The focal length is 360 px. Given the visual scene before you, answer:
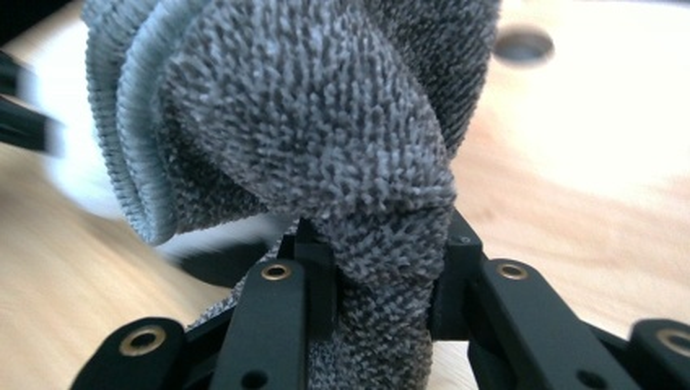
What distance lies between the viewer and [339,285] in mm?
79

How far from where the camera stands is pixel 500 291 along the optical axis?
0.217ft

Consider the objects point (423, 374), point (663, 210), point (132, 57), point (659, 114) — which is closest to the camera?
point (132, 57)

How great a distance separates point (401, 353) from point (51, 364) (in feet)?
0.765

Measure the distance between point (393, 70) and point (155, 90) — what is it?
0.145 feet

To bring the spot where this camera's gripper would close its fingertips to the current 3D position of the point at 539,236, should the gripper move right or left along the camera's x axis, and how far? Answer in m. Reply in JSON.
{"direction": "right", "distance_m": 0.102}

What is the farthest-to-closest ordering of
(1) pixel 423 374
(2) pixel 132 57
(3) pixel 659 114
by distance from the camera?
1. (3) pixel 659 114
2. (1) pixel 423 374
3. (2) pixel 132 57

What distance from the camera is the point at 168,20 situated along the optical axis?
6.0 cm

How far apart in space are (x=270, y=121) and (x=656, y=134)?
26.8 centimetres

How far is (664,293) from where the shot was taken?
174mm

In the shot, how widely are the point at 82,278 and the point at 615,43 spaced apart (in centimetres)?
42.7

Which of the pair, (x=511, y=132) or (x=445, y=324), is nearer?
(x=445, y=324)

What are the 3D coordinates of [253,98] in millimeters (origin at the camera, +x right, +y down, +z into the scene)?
(-16, -17, 61)

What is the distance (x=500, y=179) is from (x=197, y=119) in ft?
0.669

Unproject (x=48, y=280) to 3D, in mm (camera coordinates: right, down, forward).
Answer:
(-203, 59, 240)

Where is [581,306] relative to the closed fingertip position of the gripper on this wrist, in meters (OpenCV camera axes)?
(0.111, 0.050, 0.064)

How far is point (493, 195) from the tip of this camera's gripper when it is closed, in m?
0.136

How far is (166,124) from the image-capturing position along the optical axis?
0.230ft

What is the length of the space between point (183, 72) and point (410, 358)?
0.075 metres

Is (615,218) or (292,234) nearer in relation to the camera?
(292,234)

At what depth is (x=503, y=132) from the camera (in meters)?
0.245

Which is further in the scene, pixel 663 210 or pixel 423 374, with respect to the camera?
pixel 663 210

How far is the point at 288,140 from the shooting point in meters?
0.064

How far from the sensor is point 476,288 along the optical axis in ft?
0.240

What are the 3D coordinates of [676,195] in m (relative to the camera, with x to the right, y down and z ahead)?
(0.189, 0.001, 0.200)

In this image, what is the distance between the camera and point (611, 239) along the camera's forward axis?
0.193 metres

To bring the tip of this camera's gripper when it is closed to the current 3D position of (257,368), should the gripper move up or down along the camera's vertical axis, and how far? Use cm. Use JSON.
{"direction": "down", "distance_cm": 1.7}
